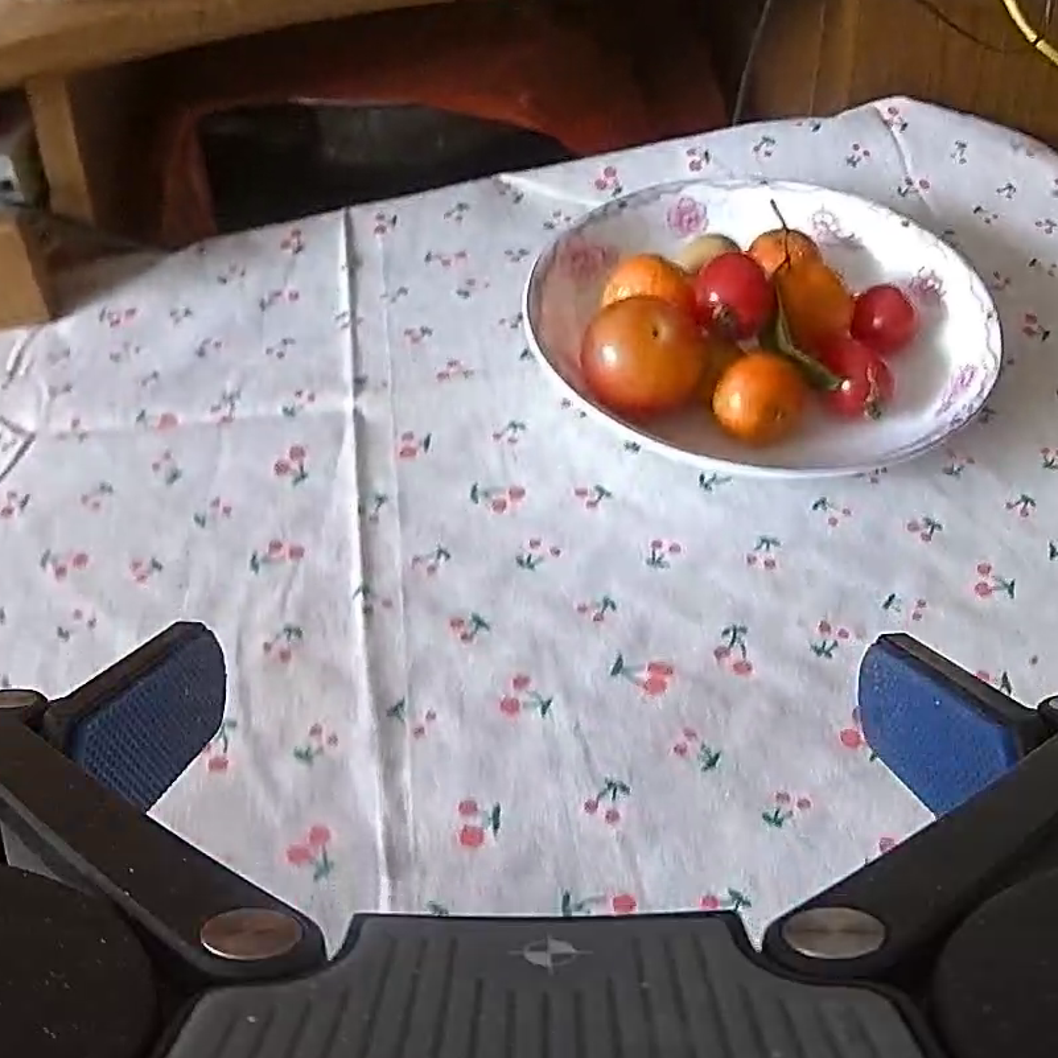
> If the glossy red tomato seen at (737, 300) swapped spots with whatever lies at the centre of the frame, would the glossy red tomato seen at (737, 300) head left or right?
left
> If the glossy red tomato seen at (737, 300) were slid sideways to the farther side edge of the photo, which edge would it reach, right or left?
left
